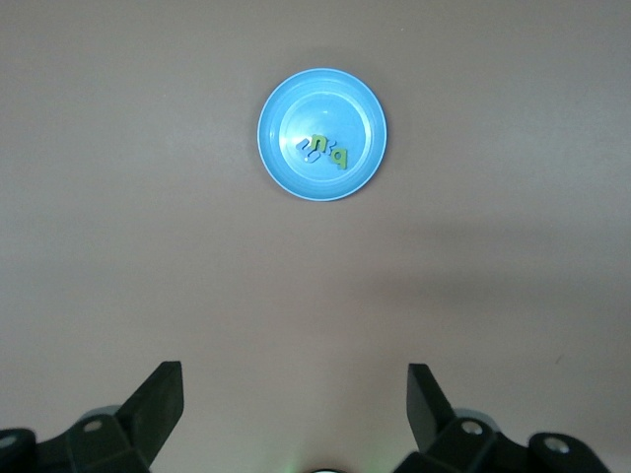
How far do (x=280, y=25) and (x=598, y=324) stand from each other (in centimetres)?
71.1

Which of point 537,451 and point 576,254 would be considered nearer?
point 537,451

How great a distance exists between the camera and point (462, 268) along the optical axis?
63.0cm

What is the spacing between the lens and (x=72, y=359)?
2.296ft

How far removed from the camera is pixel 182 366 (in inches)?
27.13

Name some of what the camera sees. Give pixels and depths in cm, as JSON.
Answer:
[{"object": "blue plate", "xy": [296, 106], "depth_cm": 59.8}]

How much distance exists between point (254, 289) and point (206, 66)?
0.370 meters

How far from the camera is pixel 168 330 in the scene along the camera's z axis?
26.74 inches

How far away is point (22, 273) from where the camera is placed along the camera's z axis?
0.677m

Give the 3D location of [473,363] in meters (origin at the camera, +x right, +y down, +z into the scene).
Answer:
(0.267, 0.211, 0.656)

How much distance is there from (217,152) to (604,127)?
1.994 ft

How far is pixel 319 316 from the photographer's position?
0.659 meters

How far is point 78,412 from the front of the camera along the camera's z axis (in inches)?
28.26

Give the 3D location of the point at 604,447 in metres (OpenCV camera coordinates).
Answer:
(0.502, 0.363, 0.666)

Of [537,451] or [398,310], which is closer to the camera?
[537,451]

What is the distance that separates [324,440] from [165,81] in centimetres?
68.1

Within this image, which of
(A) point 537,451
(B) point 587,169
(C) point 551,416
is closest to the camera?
(A) point 537,451

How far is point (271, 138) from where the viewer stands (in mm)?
602
